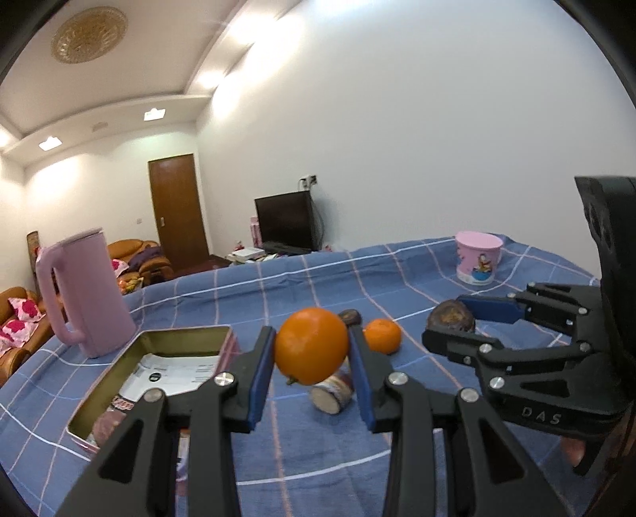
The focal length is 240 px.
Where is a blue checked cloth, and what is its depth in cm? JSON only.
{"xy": [305, 462], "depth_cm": 14.5}
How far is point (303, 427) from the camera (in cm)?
18.1
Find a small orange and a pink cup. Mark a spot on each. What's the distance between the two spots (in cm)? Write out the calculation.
Small orange: at (312, 341), depth ≈ 10.3 cm
Pink cup: at (477, 250), depth ≈ 36.4 cm
Gap across the image ≈ 30.9 cm
Depth gap = 36.4 - 10.3 = 26.1 cm
Distance = √(gap across the image² + depth gap²) = √(30.9² + 26.1²) = 40.4 cm
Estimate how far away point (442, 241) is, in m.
0.49
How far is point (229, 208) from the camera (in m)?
3.15
